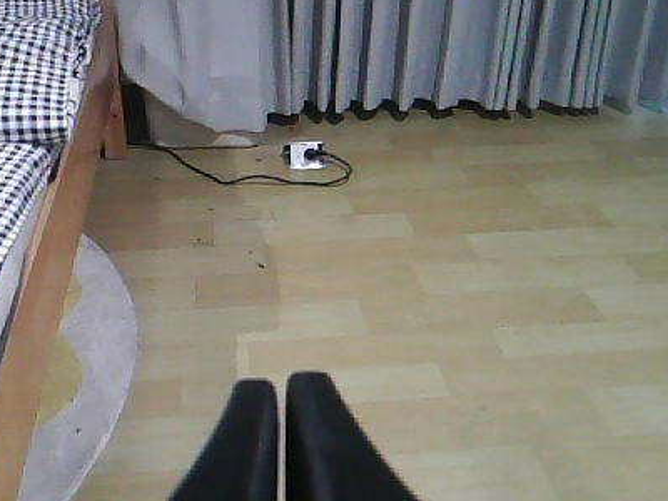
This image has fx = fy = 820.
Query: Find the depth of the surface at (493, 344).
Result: 1.68 meters
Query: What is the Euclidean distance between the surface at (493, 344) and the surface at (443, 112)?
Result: 1.23 meters
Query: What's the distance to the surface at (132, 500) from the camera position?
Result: 1.29 meters
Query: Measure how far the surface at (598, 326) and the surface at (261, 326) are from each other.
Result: 0.69 meters
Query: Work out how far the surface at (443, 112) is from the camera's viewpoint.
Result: 2.73 meters
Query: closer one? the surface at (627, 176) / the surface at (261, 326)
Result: The surface at (261, 326)
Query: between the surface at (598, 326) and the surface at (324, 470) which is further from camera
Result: The surface at (598, 326)
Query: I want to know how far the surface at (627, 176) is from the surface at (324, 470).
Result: 2.42 meters
